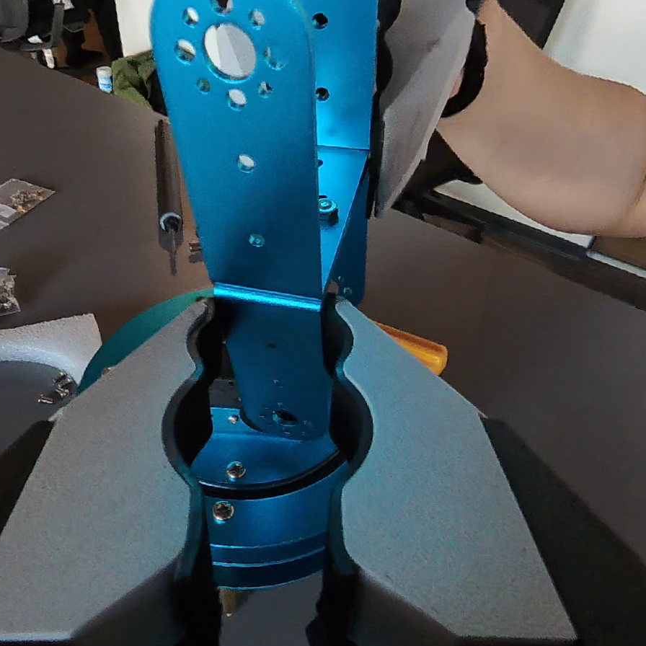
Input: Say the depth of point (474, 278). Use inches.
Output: 15.5 in
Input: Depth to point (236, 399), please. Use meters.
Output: 0.171 m
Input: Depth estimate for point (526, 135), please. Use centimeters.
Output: 36.9 cm
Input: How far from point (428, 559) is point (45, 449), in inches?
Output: 2.3 in
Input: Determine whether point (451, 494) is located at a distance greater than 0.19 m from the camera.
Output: No
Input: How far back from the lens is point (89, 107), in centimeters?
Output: 55.4 cm
